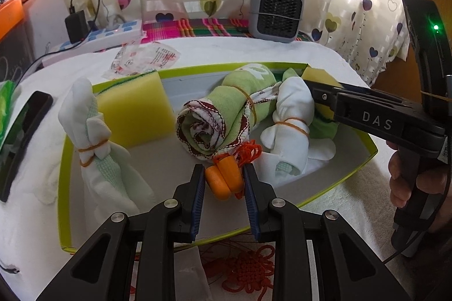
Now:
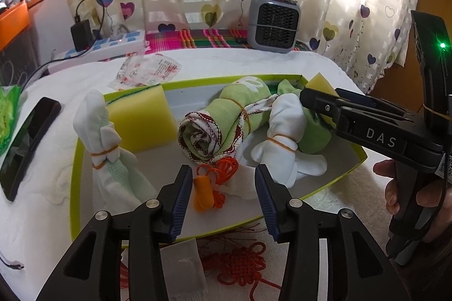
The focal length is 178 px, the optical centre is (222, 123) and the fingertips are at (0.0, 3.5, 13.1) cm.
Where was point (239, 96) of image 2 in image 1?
[244, 83]
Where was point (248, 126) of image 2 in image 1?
[253, 116]
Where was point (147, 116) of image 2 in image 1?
[141, 105]
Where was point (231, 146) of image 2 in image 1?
[237, 139]
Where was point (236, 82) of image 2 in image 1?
[240, 69]
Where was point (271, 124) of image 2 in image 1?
[281, 108]
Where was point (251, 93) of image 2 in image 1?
[256, 80]
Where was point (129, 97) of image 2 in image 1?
[122, 85]
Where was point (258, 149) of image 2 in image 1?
[269, 134]
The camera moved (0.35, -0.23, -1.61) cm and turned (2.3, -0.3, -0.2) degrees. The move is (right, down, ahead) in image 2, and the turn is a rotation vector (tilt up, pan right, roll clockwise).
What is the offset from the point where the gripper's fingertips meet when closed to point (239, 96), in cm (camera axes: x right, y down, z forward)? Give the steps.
Match in image 1: (244, 83)
Lens distortion: small
Without the rotation = (244, 83) rotated by (-2.3, 0.3, 0.2) degrees = (245, 90)
Disparity in x = 245 − 239 = 6 px, too small to triangulate
Estimated depth ≈ 16.3 cm
Right of the camera = (x − centre x) × depth ÷ focal length = (239 − 222) × 16.3 ÷ 178 = 1.6 cm
Down from the camera = (y − centre y) × depth ÷ focal length = (96 − 123) × 16.3 ÷ 178 = -2.5 cm
Offset = (right, down, depth) − fingertips = (1.6, -2.5, 16.3) − (0.0, 3.5, 13.1) = (1.6, -6.0, 3.2) cm
Would the fingertips close on that exact spot? no
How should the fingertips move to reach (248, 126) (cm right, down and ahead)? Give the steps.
Match in image 1: (253, 116)
Lens distortion: small
Without the rotation = (253, 116) rotated by (-2.3, 0.3, 0.2) degrees = (254, 123)
Disparity in x = 254 − 248 = 6 px, too small to triangulate
Estimated depth ≈ 15.6 cm
Right of the camera = (x − centre x) × depth ÷ focal length = (248 − 222) × 15.6 ÷ 178 = 2.3 cm
Down from the camera = (y − centre y) × depth ÷ focal length = (126 − 123) × 15.6 ÷ 178 = 0.3 cm
Offset = (right, down, depth) − fingertips = (2.3, 0.3, 15.6) − (0.0, 3.5, 13.1) = (2.3, -3.2, 2.5) cm
Would the fingertips close on that exact spot? no
